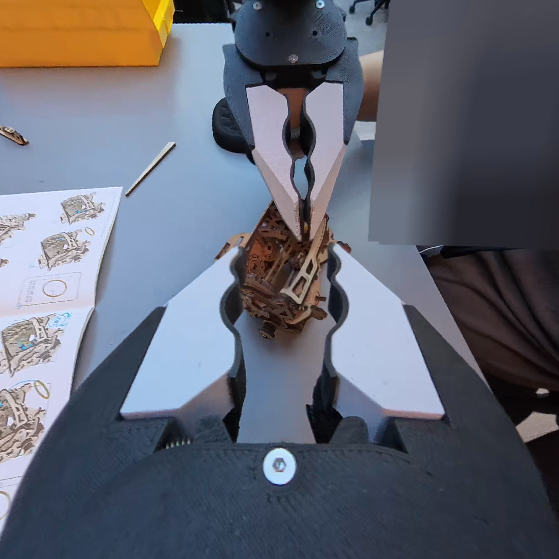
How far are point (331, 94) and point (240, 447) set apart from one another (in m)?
0.198

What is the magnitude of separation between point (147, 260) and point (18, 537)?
238 mm

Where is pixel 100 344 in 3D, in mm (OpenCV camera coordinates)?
(-138, 50, 223)

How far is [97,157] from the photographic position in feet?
1.128

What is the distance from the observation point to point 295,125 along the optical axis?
213 mm

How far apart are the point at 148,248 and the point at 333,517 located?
27.3cm

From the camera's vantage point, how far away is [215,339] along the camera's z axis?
0.082 metres

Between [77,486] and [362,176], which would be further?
[362,176]

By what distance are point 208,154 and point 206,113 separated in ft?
0.327

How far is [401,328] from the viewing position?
0.083m

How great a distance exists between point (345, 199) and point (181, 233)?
181mm

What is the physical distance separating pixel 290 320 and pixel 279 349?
42mm

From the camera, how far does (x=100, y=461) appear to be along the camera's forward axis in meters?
0.057

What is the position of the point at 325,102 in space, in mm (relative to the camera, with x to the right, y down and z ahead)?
(30, -114, 175)

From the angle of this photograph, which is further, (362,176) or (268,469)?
(362,176)

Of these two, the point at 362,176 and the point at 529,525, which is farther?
the point at 362,176

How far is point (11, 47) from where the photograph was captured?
0.438 meters

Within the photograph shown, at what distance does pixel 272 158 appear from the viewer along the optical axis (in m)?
0.173

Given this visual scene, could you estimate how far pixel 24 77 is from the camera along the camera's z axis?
17.63 inches

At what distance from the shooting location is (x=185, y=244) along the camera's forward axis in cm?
27.5

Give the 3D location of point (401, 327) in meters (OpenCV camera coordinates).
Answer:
(0.037, 0.014, 0.083)
